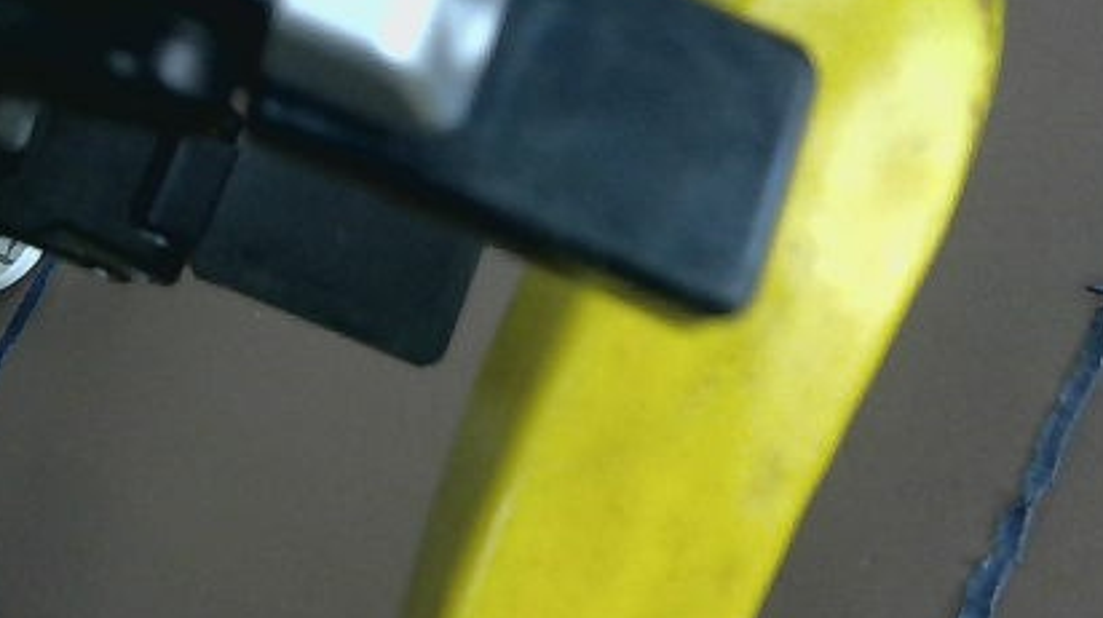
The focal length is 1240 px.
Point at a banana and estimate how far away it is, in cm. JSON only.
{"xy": [643, 445], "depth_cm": 11.8}
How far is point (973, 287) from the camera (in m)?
0.349
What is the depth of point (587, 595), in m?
0.118
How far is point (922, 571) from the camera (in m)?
0.329
